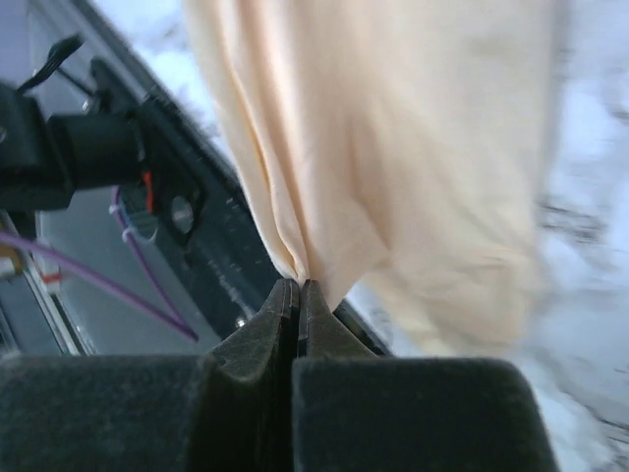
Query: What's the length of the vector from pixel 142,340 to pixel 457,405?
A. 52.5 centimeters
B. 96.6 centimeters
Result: A
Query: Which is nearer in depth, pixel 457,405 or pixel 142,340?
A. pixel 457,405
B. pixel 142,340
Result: A
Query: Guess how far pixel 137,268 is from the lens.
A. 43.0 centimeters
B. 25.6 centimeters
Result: A
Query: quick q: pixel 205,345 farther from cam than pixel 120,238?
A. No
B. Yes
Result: A
